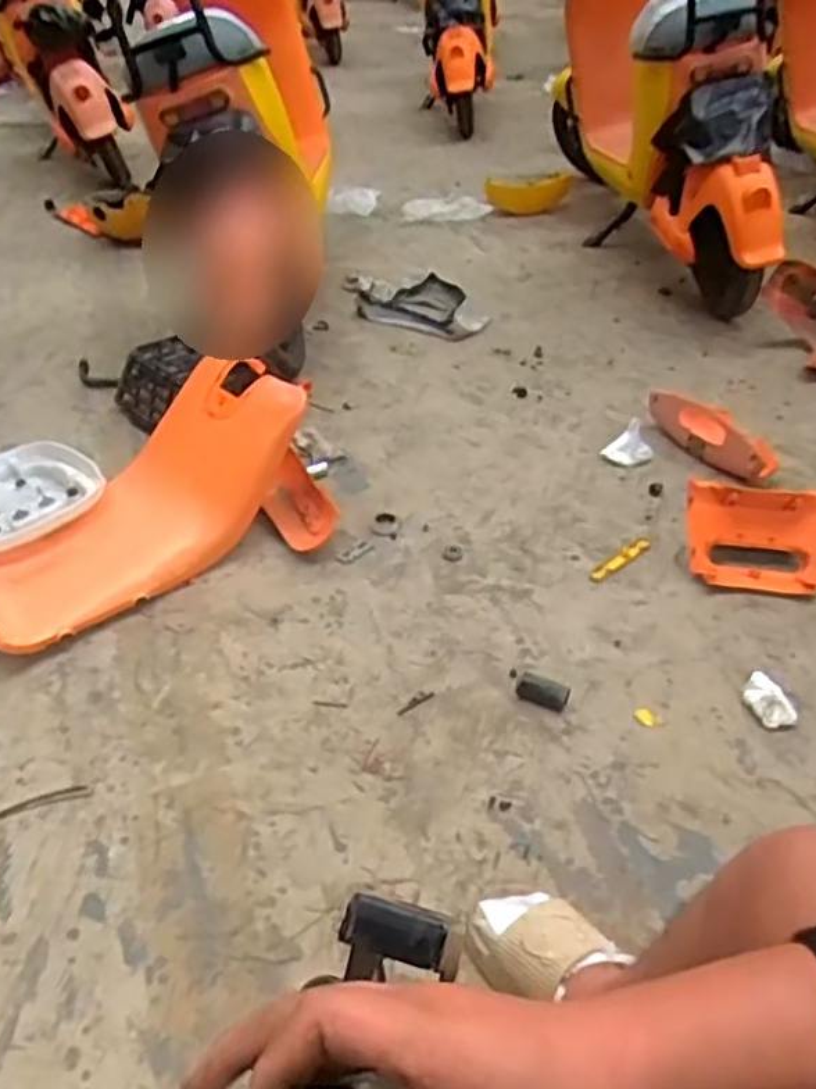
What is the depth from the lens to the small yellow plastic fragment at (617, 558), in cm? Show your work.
Edge pixels: (591, 580), (649, 540)
Physical span parallel to the image plane ≈ 12.2 cm
Span in the image = √((649 − 591)² + (580 − 540)²) = 70 px
Focal length ≈ 830 px
Distance from the camera = focal length × physical span / span in the image = 830 × 12.2 / 70 = 144.7 cm
